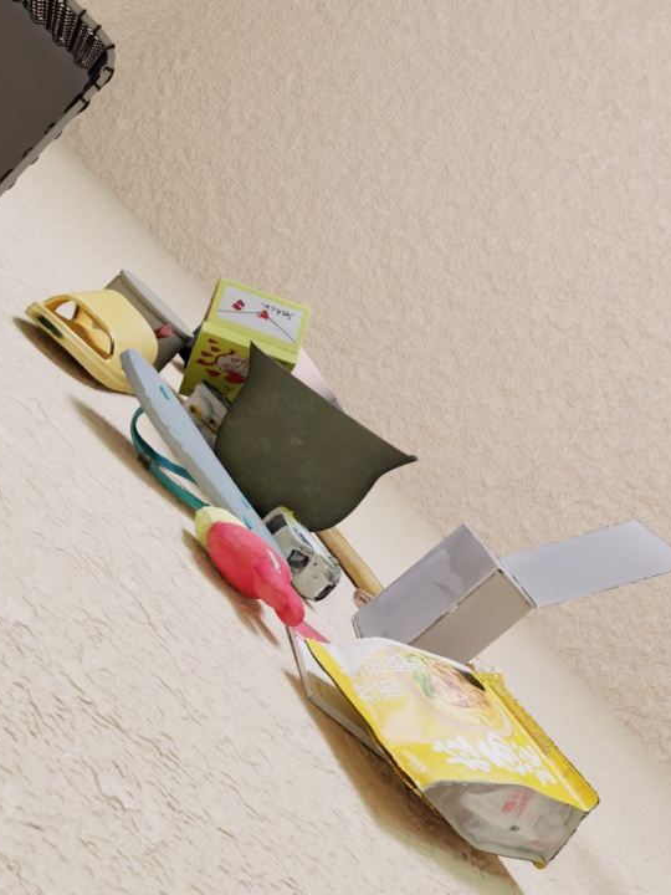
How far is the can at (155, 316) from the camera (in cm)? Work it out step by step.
Opposite edges: (122, 270), (177, 356)
Real size parallel to the image plane ≈ 13.0 cm
Apparent size = sqrt((177 - 122)^2 + (356 - 270)^2) = 102 px
Focal length ≈ 1140 px
Distance from the camera = focal length * real size / apparent size = 1140 * 13.0 / 102 = 145.3 cm
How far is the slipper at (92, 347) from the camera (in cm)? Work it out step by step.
Opposite edges: (35, 301), (131, 393)
Real size parallel to the image plane ≈ 14.0 cm
Apparent size = sqrt((131 - 35)^2 + (393 - 301)^2) = 133 px
Distance from the camera = focal length * real size / apparent size = 1140 * 14.0 / 133 = 120.0 cm
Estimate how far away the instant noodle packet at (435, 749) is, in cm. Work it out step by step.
Opposite edges: (303, 640), (546, 865)
Real size parallel to the image plane ≈ 25.8 cm
Apparent size = sqrt((546 - 303)^2 + (865 - 640)^2) = 331 px
Distance from the camera = focal length * real size / apparent size = 1140 * 25.8 / 331 = 88.9 cm
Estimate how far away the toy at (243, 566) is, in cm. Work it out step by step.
Opposite edges: (193, 518), (305, 612)
Real size parallel to the image plane ≈ 12.1 cm
Apparent size = sqrt((305 - 193)^2 + (612 - 518)^2) = 146 px
Distance from the camera = focal length * real size / apparent size = 1140 * 12.1 / 146 = 94.5 cm
